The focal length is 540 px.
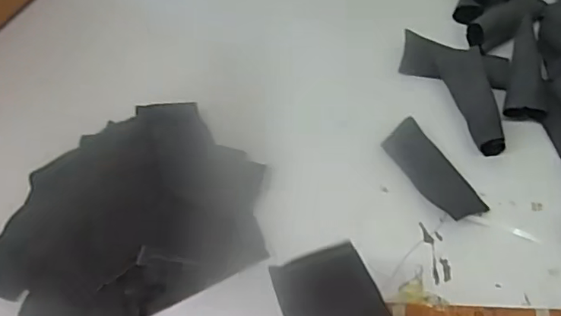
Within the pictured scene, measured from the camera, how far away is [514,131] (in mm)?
443

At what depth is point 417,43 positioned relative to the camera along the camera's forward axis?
1.654ft

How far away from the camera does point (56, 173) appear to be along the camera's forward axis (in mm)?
492

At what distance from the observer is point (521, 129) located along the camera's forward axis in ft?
1.454

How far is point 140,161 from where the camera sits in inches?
19.03

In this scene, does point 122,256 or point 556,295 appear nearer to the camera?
point 556,295

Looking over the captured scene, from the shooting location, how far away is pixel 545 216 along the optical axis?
1.328 feet

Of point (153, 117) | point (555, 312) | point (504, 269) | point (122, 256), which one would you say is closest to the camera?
point (555, 312)

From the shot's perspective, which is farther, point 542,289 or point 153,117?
point 153,117

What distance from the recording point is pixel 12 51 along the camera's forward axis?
0.618m

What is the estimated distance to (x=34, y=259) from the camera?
47.0 cm

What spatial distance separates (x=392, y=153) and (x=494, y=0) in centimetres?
18.8

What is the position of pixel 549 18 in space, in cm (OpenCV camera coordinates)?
(25.0, -13.0, 46.3)

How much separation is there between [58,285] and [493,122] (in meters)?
0.369

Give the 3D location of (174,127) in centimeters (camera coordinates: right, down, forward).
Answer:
(-9.0, -2.7, 49.2)

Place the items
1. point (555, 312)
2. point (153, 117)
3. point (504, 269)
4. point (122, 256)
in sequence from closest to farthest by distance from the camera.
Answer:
point (555, 312), point (504, 269), point (122, 256), point (153, 117)

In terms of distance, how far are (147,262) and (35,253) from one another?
0.098m

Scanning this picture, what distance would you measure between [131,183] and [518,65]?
349 millimetres

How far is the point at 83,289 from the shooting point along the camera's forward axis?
0.436m

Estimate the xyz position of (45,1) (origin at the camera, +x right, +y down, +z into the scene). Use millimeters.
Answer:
(-267, -183, 672)

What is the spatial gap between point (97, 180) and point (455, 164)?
11.85 inches

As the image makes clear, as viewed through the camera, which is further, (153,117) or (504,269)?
(153,117)
